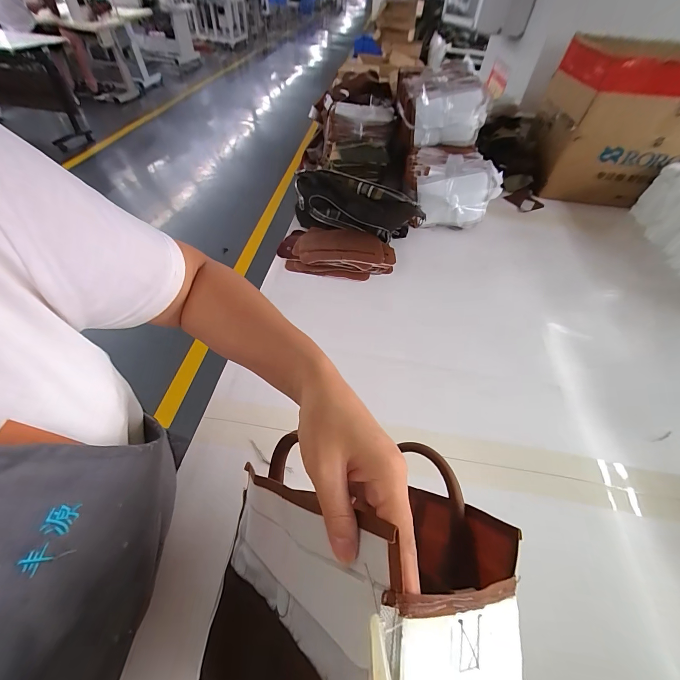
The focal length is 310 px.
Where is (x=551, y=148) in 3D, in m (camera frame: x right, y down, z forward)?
(0.597, -0.542, 0.883)

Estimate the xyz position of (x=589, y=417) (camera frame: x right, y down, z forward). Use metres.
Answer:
(0.428, 0.133, 0.536)

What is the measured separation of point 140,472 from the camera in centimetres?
22.0

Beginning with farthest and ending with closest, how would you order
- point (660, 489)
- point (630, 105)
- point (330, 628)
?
point (630, 105) → point (660, 489) → point (330, 628)

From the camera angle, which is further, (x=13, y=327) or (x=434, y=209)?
(x=434, y=209)

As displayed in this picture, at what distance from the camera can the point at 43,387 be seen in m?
0.179

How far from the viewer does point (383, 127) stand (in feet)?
2.885

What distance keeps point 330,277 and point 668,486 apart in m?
0.657

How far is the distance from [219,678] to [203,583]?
98 millimetres

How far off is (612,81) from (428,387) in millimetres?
847

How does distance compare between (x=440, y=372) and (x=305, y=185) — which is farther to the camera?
(x=305, y=185)

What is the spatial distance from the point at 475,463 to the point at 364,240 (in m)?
0.529

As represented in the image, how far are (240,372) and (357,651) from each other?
38.6 cm

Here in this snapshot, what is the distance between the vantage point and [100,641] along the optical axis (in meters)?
0.214

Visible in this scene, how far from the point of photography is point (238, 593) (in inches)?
11.31

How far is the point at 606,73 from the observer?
715mm

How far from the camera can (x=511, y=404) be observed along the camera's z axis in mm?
546

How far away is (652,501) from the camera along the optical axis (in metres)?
0.440

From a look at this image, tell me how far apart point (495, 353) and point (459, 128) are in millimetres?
637

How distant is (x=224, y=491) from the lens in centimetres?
41.7

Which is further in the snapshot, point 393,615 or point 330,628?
point 330,628

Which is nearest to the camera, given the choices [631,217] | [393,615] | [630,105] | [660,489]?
[393,615]

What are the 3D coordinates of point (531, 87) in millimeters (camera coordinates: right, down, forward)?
(618, -818, 1010)
